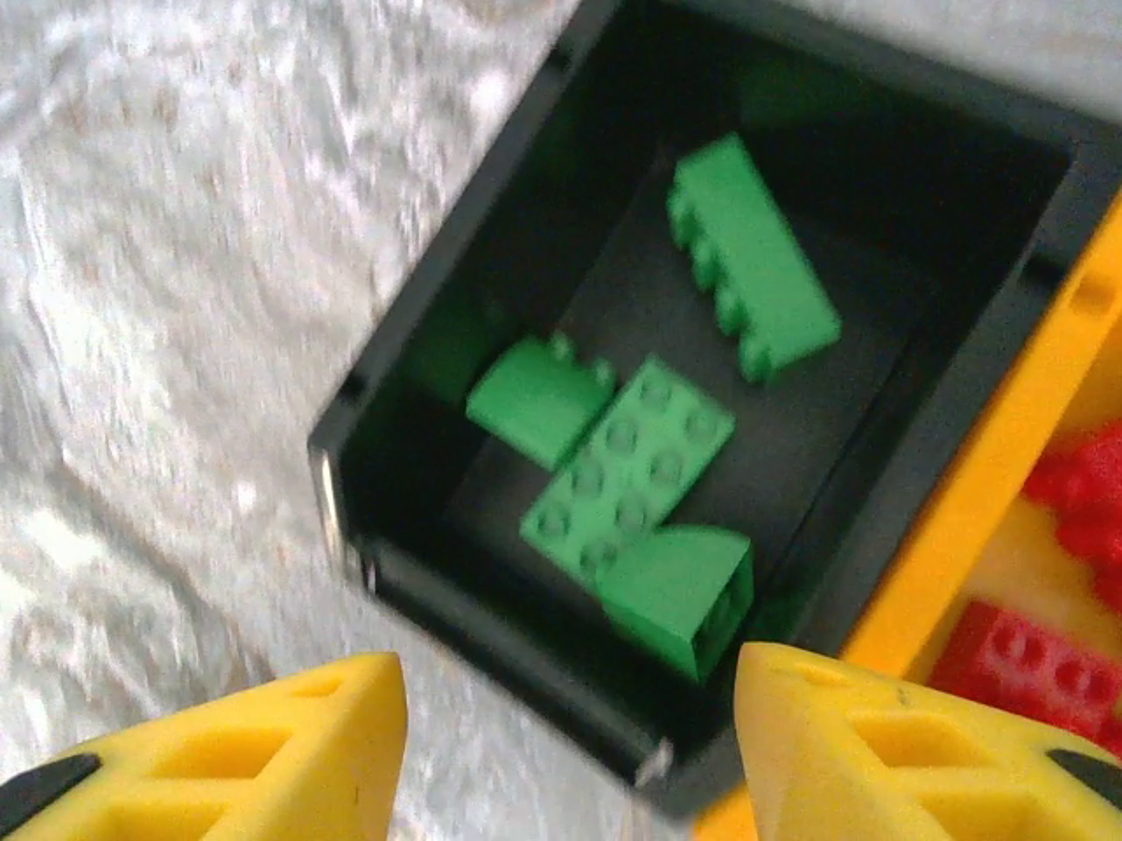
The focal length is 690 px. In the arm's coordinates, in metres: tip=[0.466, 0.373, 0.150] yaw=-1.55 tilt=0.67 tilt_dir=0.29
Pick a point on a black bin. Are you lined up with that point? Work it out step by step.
Black bin: pixel (474, 614)
Spot straight below the gripper: (643, 621)
Gap right in the picture ≈ -0.043 m
Gap up in the picture ≈ 0.003 m
Picture right, in the arm's axes = (cos(yaw), sin(yaw)) = (cos(-1.55), sin(-1.55)) = (0.021, -1.000)
Picture up, in the arm's axes = (-sin(yaw), cos(yaw)) = (1.000, 0.021)
Move = gap right * picture right + gap up * picture up = -0.043 * (0.021, -1.000) + 0.003 * (1.000, 0.021) = (0.002, 0.043) m
New position = tip + move = (0.466, 0.373) + (0.002, 0.043) = (0.468, 0.416) m
Distance to move = sqrt(0.002^2 + 0.043^2) = 0.043 m
Lined up (within 0.02 m)? 0.043 >= 0.02, so no
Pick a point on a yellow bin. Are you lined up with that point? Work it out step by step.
Yellow bin: pixel (982, 508)
Spot straight below the gripper: (643, 621)
Gap right in the picture ≈ 0.070 m
Gap up in the picture ≈ 0.024 m
Picture right, in the arm's axes = (cos(yaw), sin(yaw)) = (cos(-1.55), sin(-1.55)) = (0.021, -1.000)
Picture up, in the arm's axes = (-sin(yaw), cos(yaw)) = (1.000, 0.021)
Move = gap right * picture right + gap up * picture up = 0.070 * (0.021, -1.000) + 0.024 * (1.000, 0.021) = (0.025, -0.069) m
New position = tip + move = (0.466, 0.373) + (0.025, -0.069) = (0.491, 0.304) m
Distance to move = sqrt(0.025^2 + (-0.069)^2) = 0.073 m
Lined up (within 0.02 m)? 0.073 >= 0.02, so no
